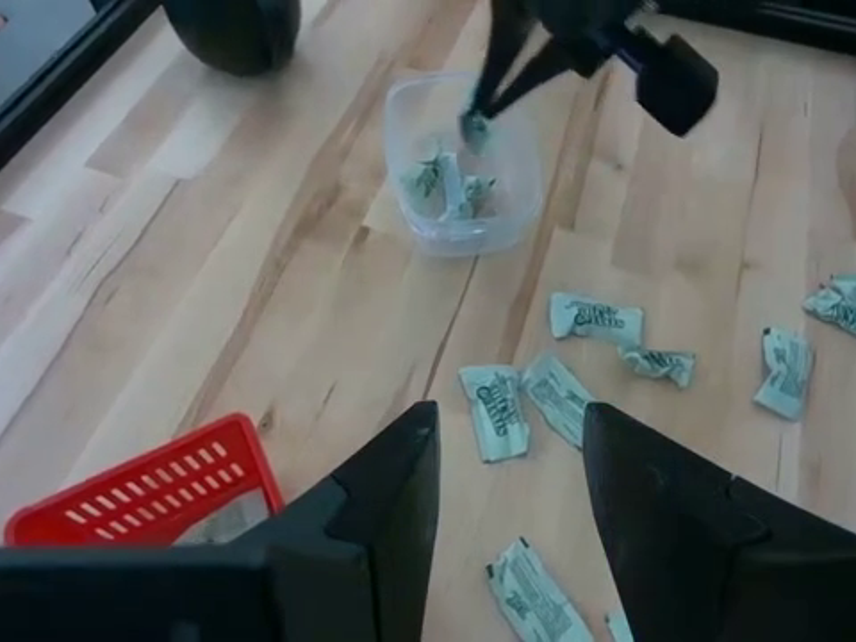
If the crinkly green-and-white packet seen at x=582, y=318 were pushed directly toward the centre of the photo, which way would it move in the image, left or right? left
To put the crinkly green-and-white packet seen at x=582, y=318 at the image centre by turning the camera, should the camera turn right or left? right
